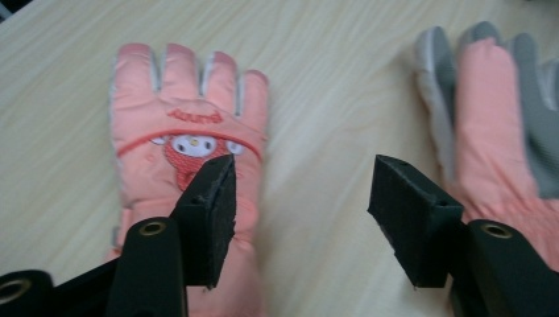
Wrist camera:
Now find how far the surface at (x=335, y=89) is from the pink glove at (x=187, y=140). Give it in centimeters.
approximately 12.6 centimetres

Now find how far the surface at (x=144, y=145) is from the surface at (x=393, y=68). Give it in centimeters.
approximately 20.4 centimetres

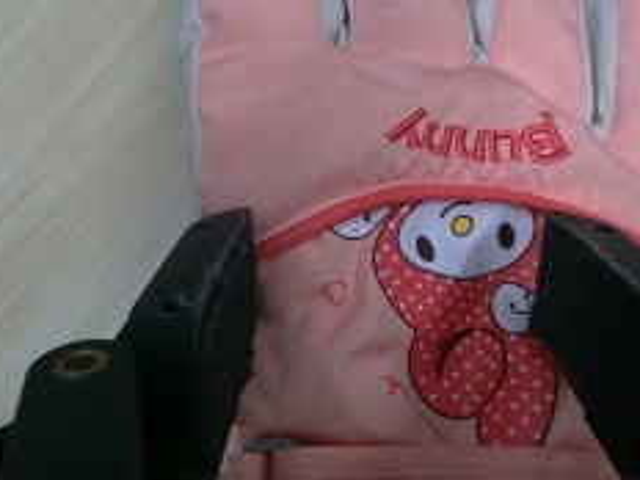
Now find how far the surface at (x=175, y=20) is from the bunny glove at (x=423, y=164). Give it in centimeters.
approximately 10.6 centimetres

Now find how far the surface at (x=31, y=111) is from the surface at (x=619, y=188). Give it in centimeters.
approximately 15.1 centimetres

